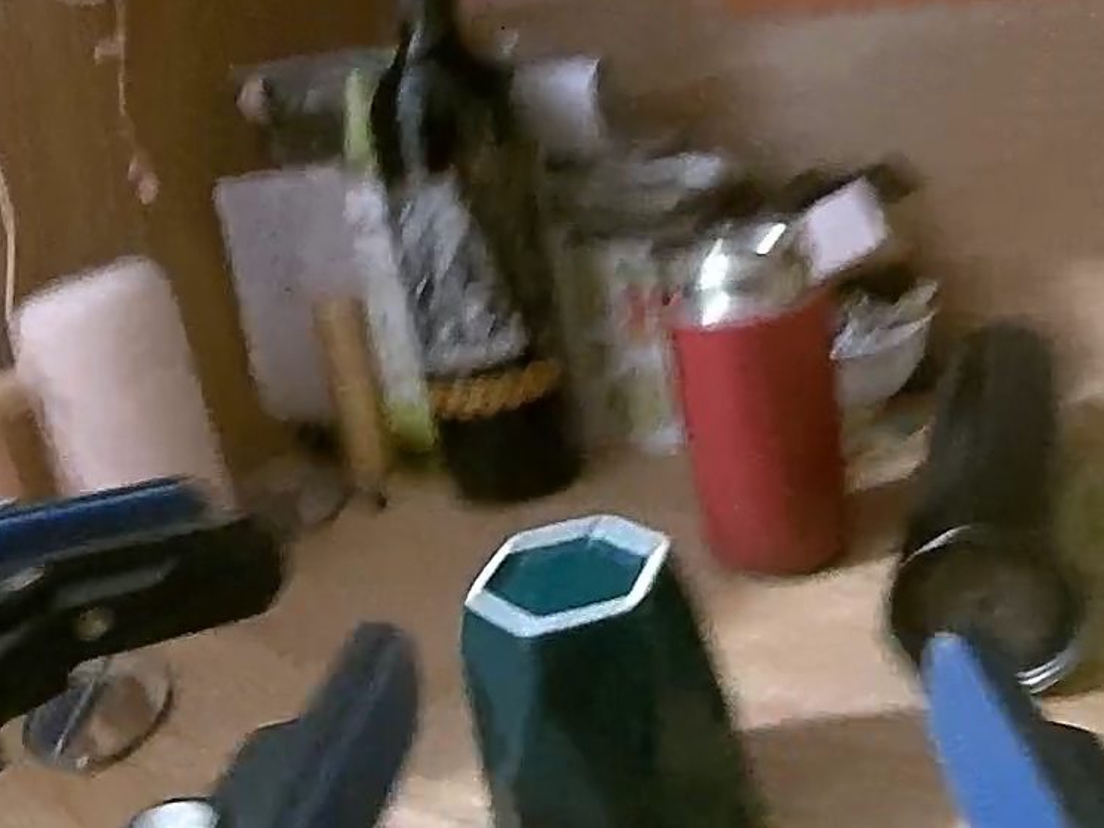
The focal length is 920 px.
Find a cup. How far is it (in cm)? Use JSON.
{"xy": [606, 735], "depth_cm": 18.8}
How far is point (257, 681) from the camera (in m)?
0.325
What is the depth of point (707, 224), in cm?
44.2
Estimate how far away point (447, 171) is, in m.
0.382
